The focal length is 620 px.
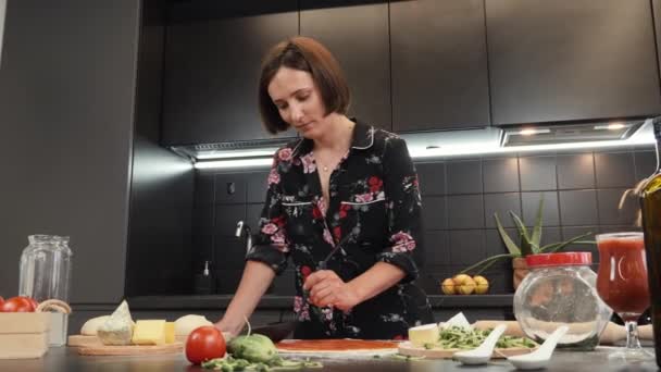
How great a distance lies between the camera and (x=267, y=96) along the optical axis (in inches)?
63.9

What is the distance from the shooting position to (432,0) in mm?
2660

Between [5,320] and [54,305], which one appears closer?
[5,320]

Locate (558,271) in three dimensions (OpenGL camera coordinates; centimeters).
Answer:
(34, -13, -91)

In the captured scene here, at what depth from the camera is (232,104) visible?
2732 mm

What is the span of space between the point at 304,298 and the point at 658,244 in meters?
1.01

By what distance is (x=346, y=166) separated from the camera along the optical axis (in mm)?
1574

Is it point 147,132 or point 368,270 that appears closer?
point 368,270

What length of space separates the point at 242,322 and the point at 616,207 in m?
1.87

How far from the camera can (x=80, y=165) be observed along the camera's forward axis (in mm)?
2539

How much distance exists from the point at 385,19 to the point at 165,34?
3.37ft

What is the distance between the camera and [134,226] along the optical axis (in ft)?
8.15

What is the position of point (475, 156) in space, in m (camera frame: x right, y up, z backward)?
(0.65, 0.13, -2.78)

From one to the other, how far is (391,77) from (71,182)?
140cm

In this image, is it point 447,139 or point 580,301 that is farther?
point 447,139

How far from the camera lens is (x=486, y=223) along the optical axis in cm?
271

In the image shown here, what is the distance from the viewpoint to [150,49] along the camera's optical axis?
2729 mm

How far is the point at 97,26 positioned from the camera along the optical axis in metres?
2.66

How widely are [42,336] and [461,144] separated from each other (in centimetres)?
210

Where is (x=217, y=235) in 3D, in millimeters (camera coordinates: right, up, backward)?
(-537, -236, -2939)

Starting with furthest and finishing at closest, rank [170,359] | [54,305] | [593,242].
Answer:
[593,242], [54,305], [170,359]

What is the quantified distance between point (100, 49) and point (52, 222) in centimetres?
76

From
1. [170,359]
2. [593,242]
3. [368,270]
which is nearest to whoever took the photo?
[170,359]
